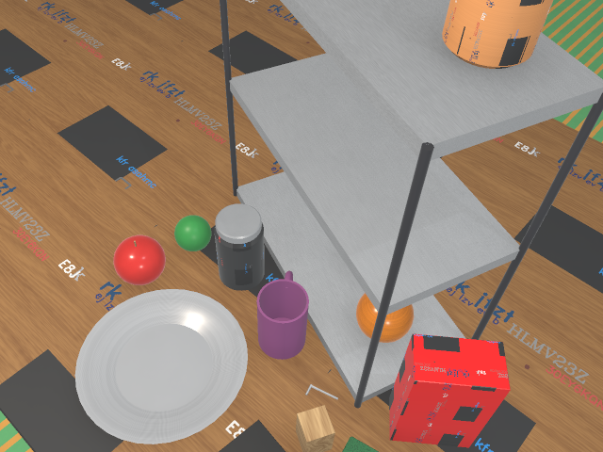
Estimate depth: the ball at (x=192, y=233). Roughly is fine.
=> 90 centimetres.
what depth is the plate at (x=161, y=366) at
Roughly is fine.
=> 81 centimetres.
Which is the more distant of the box at (x=447, y=390) and the jar at (x=239, y=247)?
=> The jar.
which is deeper the spot at (x=178, y=383) or the spot at (x=351, y=6)
=> The spot at (x=178, y=383).
How far does the spot at (x=382, y=219) lie from the point of view of this shot? Roughly is fine.
=> 68 centimetres.
Say the depth of the spot at (x=315, y=323). Roughly is fine.
=> 85 centimetres.
What's the depth of the spot at (x=234, y=169) in this frame? Roughly is fine.
=> 97 centimetres.
